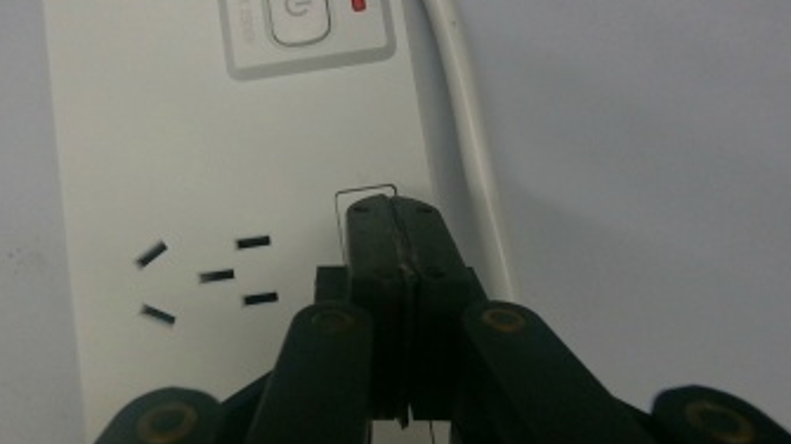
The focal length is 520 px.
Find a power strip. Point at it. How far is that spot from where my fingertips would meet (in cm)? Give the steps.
Where the fingertips would meet: at (384, 239), depth ≈ 11.2 cm
Power strip: at (239, 114), depth ≈ 11.5 cm
Forward = object depth - fingertip depth = 11.5 - 11.2 = 0.3 cm
Right of the fingertips ≈ -3.2 cm
Down from the fingertips ≈ -2.8 cm
Total distance = √(forward² + right² + down²) = √(0.3² + (-3.2)² + (-2.8)²) = 4.3 cm
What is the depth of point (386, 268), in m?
0.077
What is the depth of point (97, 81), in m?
0.118
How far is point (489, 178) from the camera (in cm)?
12.5
